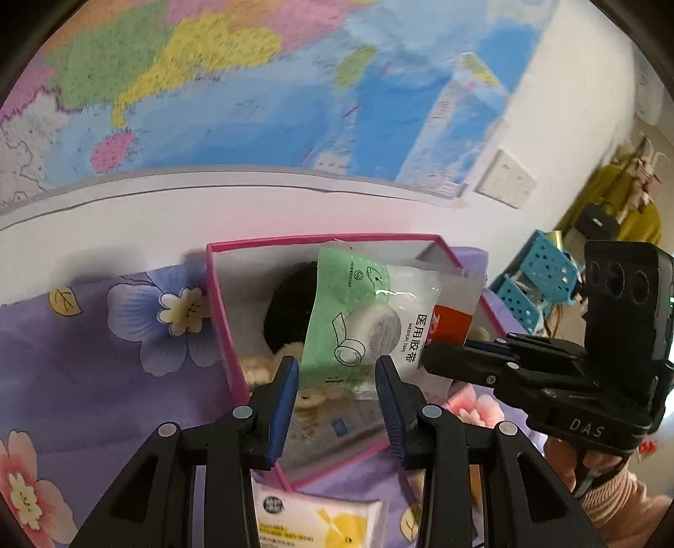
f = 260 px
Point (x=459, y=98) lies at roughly 19.7 cm from the camera.
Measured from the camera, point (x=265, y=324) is 24.3 cm away.
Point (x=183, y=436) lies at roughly 6.3 cm from the camera.
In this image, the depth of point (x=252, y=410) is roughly 7.8 cm.
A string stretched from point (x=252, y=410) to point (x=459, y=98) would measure 32.2 cm.
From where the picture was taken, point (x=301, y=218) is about 25.1 cm away.
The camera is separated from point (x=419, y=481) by 19.7 cm.
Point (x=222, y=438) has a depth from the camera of 6.2 cm.
